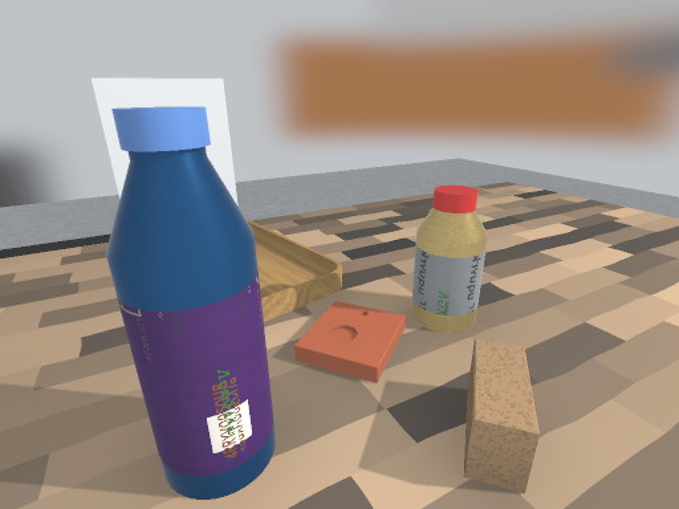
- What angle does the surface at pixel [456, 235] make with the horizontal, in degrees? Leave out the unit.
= 59
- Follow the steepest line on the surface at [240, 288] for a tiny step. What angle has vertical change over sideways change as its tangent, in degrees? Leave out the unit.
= 89
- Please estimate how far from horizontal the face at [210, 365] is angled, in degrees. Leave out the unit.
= 90
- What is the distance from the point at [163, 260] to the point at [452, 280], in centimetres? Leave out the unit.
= 20.0
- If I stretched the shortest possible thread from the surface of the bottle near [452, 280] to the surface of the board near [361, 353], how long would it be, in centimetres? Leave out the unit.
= 1.4
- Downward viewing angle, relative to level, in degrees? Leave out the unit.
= 22
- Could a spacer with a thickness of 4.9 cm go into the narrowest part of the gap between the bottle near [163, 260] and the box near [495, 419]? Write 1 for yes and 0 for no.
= 1
